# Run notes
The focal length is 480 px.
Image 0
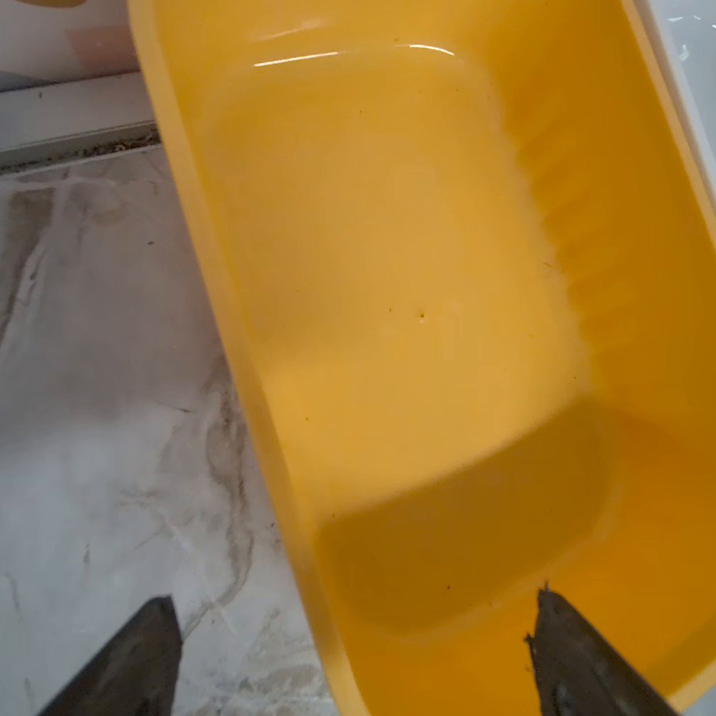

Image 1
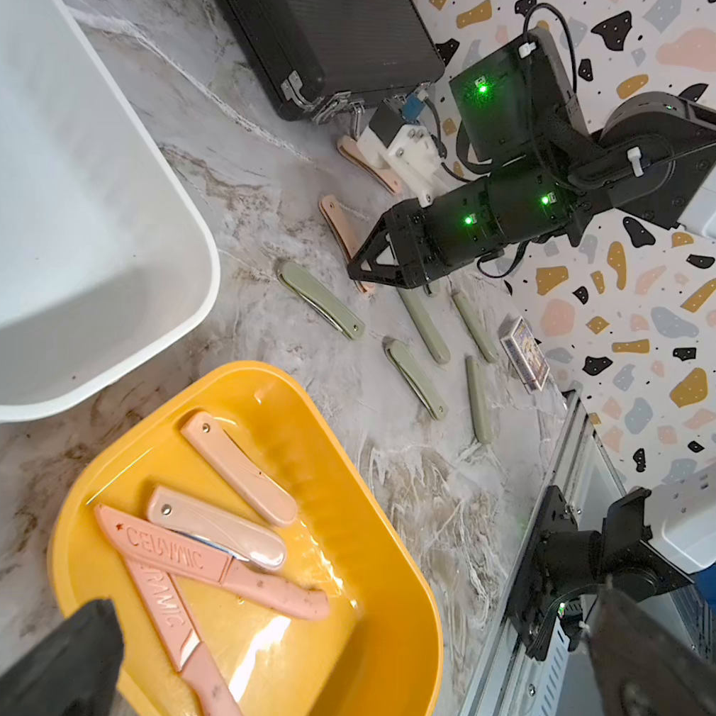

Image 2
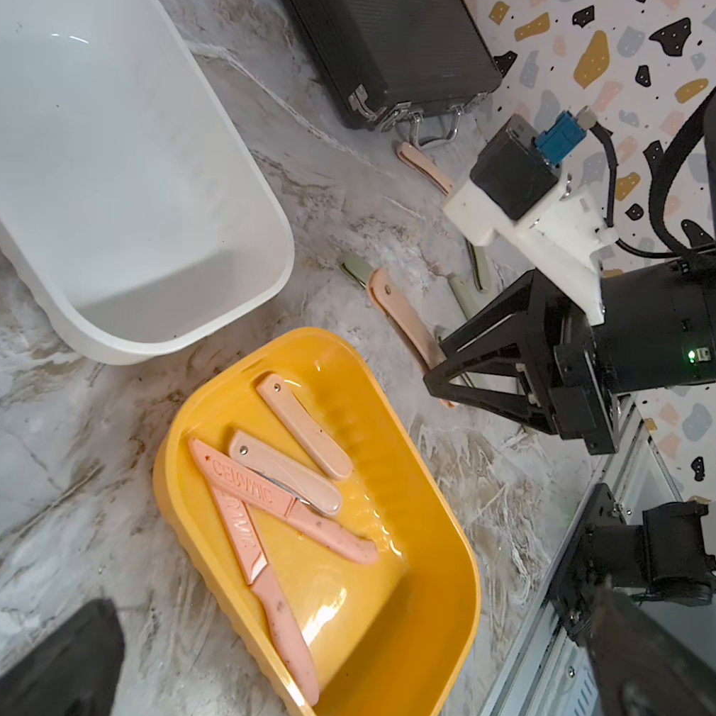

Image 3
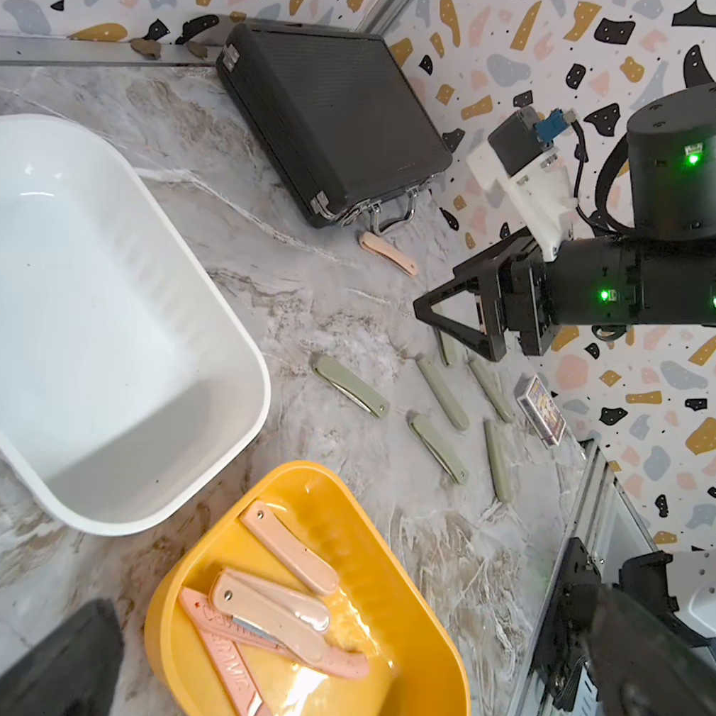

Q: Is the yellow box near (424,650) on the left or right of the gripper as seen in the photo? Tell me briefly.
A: Right!
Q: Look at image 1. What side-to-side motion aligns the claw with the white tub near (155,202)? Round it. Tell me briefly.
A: Maybe 5 inches left.
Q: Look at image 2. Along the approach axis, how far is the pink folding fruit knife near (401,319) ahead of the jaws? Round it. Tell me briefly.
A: 15 inches from the fingertips.
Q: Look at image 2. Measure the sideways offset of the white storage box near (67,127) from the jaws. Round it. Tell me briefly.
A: Roughly 8 inches left for the white storage box near (67,127).
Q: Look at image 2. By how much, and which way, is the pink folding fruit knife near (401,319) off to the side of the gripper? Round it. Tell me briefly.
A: Approximately 2 inches right.
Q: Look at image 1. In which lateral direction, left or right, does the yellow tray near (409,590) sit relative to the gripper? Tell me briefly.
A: Right.
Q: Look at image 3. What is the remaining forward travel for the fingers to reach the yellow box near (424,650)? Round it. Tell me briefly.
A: I'd say 7 inches.
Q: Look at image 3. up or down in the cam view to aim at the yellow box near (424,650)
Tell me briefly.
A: Down.
